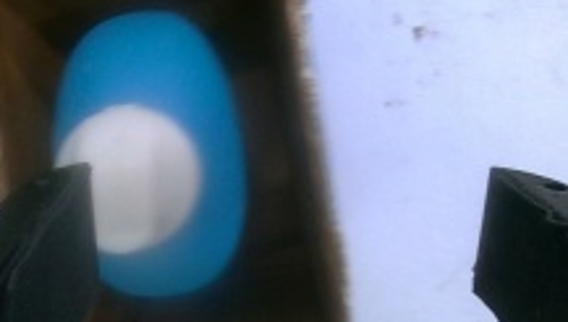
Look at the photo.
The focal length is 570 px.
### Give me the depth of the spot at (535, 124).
The range from the camera to the spot at (535, 124) is 32.8 cm.

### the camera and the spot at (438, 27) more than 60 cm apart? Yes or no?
no

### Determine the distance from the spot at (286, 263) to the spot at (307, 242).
A string stretched from the spot at (286, 263) to the spot at (307, 242) would measure 1.6 cm.

